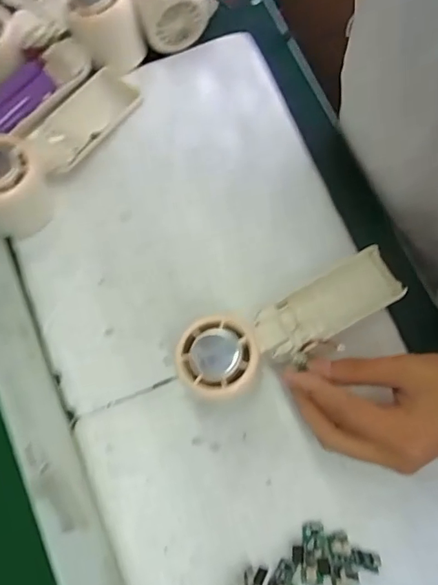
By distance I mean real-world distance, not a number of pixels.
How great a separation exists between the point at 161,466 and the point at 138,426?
1.31 inches

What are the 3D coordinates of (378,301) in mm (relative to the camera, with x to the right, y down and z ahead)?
(114, 7, 345)

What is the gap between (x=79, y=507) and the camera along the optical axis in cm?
35.7

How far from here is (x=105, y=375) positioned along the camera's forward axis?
0.376 metres

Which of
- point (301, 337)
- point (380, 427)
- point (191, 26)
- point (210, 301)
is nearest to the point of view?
point (380, 427)

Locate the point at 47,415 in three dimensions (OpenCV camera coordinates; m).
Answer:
(-0.128, 0.094, 0.380)

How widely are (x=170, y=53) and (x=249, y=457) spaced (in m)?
0.360

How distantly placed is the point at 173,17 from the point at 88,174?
0.153m

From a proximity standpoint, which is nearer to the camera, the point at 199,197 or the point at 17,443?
the point at 17,443

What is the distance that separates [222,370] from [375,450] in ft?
0.353

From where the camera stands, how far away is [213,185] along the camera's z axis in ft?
1.384

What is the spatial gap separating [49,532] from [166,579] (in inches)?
3.59

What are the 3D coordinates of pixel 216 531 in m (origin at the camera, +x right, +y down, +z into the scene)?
(-0.001, 0.166, 0.333)

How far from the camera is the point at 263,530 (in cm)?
33.0

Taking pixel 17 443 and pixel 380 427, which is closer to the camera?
pixel 380 427

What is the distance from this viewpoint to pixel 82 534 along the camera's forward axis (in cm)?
35.0

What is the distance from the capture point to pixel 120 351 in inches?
15.05

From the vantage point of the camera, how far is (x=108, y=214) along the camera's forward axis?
416 mm

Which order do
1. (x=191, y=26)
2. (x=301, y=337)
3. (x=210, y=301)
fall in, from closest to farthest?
(x=301, y=337), (x=210, y=301), (x=191, y=26)

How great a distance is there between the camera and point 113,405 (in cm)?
36.7

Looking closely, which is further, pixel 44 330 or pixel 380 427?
pixel 44 330

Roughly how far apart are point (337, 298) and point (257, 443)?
0.394ft

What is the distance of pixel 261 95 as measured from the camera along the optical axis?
44.4 cm
